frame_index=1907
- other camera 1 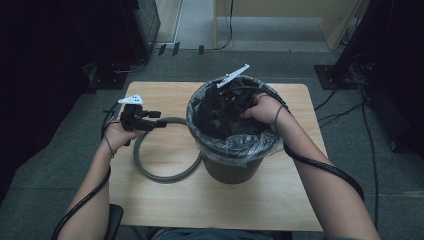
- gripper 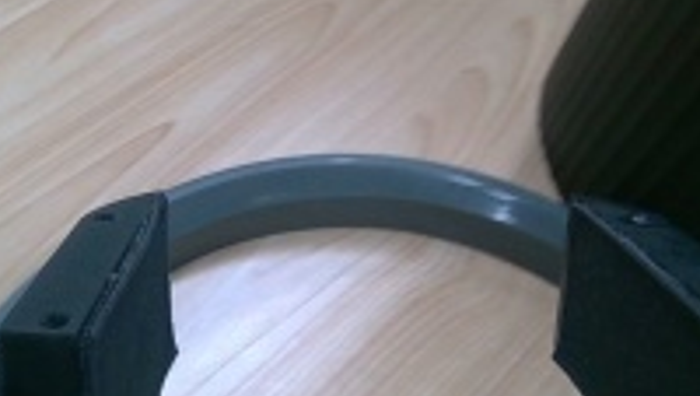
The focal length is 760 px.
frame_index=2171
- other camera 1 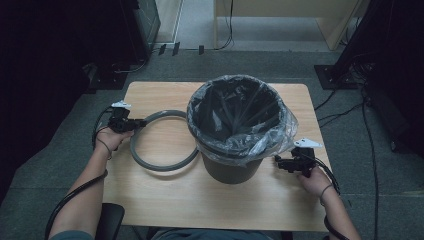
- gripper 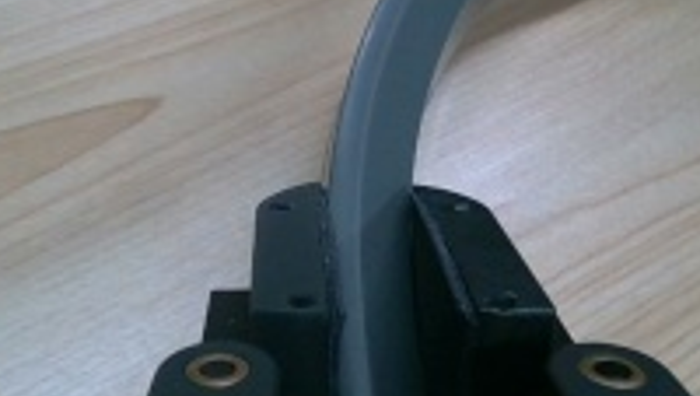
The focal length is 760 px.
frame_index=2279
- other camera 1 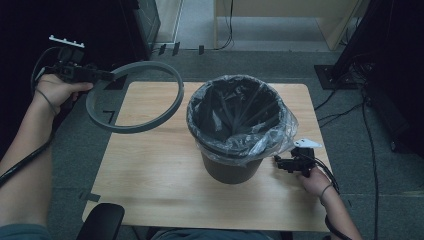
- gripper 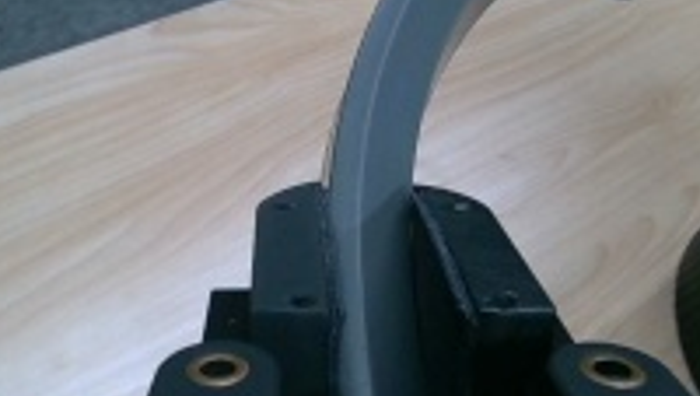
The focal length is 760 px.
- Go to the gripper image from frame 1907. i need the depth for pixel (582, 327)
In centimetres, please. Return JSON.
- {"estimate_cm": 9.8}
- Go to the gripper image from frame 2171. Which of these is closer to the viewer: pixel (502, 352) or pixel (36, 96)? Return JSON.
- {"estimate": "pixel (502, 352)"}
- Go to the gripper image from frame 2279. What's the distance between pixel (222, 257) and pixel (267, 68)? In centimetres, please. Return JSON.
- {"estimate_cm": 12.8}
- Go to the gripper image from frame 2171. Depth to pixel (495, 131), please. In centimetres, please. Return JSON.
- {"estimate_cm": 16.5}
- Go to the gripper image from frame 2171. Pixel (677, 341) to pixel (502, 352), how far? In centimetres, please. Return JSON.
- {"estimate_cm": 9.4}
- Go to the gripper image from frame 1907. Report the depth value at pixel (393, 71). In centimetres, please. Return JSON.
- {"estimate_cm": 29.9}
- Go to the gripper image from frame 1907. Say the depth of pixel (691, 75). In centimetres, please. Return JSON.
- {"estimate_cm": 22.7}
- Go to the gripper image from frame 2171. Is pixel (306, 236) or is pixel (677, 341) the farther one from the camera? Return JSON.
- {"estimate": "pixel (677, 341)"}
